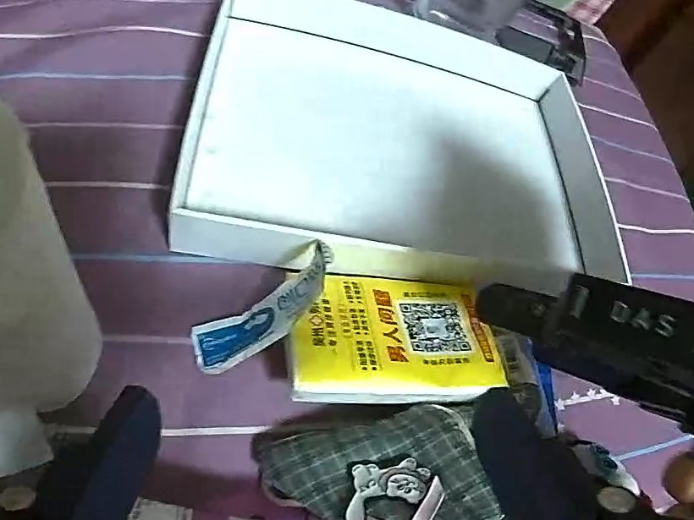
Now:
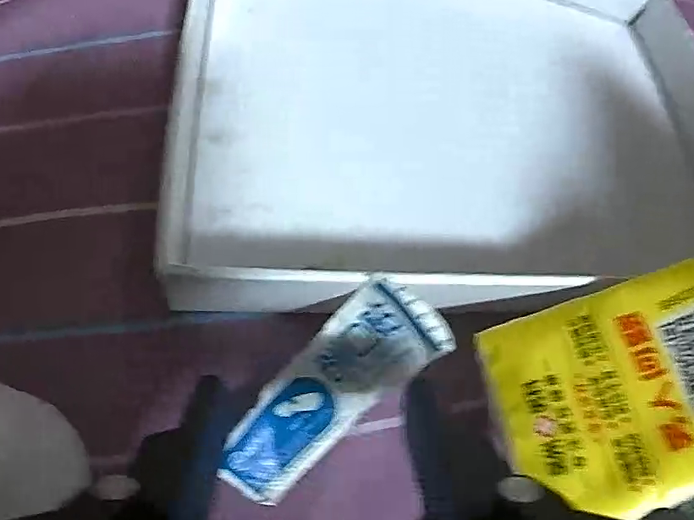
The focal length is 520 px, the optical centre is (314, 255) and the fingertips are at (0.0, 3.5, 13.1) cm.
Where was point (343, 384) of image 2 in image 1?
[283, 310]
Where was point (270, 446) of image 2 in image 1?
[230, 342]
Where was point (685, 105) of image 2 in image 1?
[568, 163]
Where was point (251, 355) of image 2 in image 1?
[232, 286]
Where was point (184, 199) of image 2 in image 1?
[186, 184]
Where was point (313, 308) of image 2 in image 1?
[280, 264]
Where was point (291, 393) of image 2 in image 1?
[253, 314]
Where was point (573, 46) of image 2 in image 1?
[480, 116]
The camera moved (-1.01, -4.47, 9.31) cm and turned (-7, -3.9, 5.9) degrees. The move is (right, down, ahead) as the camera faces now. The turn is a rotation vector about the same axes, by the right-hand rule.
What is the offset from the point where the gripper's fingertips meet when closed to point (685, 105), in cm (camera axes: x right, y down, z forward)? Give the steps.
Match in image 1: (568, 163)
Lens distortion: too large to triangulate
Estimated depth ≈ 23.2 cm
Right of the camera ≈ 21.2 cm
Down from the camera ≈ -8.6 cm
From the fingertips = (right, down, depth) − fingertips = (21.2, -8.6, 23.2) − (0.0, 3.5, 13.1) = (21.2, -12.1, 10.1) cm
If I closed now, would that point be between the fingertips? no
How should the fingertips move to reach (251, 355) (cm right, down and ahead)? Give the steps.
Match in image 1: (232, 286)
Lens distortion: small
With the camera's turn undone = (232, 286) rotated by (7, 3.9, -5.9) degrees = (268, 229)
Shift in y = 229 − 355 = -126 px
Pixels from centre = 229 − 255 = -26 px
Depth = (focal length × move down − pixels from centre × move ahead) / shift = (520 × (-4.47) − (-26) × 9.31) / (-126) = (-2324.4 − (-242.06)) / (-126) = -2082.34 / (-126) = 16.5 cm
Right of the camera = (x − centre x) × depth / focal length = (251 − 314) × 16.5 / 520 = -2.0 cm
Down from the camera = (y − centre y) × depth / focal length = (355 − 255) × 16.5 / 520 = 3.2 cm
From the fingertips = (right, down, depth) − fingertips = (-2.0, 3.2, 16.5) − (0.0, 3.5, 13.1) = (-2.0, -0.3, 3.4) cm
If I closed now, would that point be between the fingertips? no
